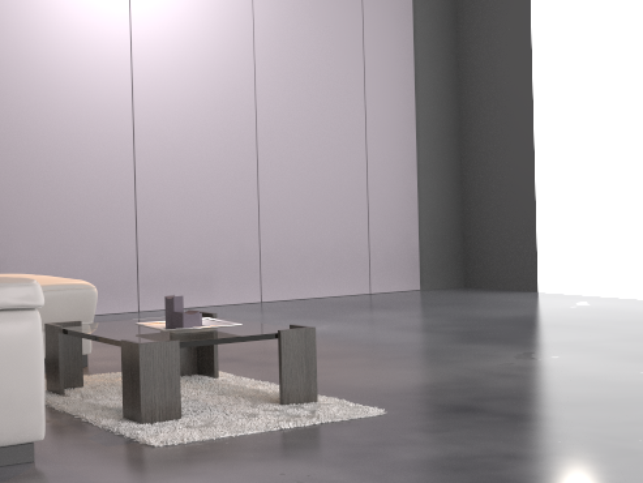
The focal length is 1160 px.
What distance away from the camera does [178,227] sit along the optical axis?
27.0ft

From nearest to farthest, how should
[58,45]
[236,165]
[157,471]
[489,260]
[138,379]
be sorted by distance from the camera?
[157,471] → [138,379] → [58,45] → [236,165] → [489,260]

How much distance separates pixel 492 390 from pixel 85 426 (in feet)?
5.08

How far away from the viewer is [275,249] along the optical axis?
8681mm

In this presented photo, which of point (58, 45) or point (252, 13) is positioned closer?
point (58, 45)

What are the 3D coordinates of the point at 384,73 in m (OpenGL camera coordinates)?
(0.50, 1.34, -9.22)

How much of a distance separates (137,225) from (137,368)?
14.2 feet

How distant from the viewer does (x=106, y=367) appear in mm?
5299

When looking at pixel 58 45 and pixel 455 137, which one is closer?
pixel 58 45

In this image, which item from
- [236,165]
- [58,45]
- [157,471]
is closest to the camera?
[157,471]

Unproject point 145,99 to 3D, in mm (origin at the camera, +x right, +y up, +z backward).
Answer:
(-1243, 999, -8078)

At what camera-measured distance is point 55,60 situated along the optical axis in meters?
7.71

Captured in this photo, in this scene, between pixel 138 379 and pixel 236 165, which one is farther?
pixel 236 165

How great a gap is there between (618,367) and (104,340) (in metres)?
2.22

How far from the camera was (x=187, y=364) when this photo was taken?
192 inches

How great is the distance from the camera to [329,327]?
6829 mm

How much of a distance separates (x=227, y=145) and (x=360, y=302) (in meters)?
1.50

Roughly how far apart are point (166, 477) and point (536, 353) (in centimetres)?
276

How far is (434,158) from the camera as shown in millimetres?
9540

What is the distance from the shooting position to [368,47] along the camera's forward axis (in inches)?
359

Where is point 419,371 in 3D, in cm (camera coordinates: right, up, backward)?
(42, -55, -498)

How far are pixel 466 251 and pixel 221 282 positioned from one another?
91.1 inches

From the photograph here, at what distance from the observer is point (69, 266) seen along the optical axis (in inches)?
306
